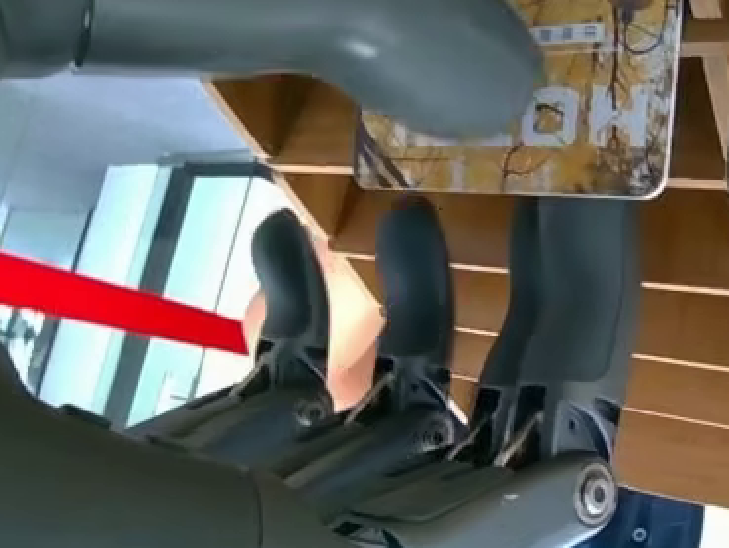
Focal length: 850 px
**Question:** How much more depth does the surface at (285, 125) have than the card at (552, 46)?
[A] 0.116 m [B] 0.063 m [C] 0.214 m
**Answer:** B

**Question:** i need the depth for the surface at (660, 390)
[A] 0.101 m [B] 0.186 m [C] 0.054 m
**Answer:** B

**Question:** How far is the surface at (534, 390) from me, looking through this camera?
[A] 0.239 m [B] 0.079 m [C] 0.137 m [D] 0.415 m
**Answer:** C

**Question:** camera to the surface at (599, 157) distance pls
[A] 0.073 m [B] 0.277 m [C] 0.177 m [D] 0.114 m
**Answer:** D

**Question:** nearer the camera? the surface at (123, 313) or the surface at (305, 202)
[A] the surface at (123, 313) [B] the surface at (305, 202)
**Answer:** B

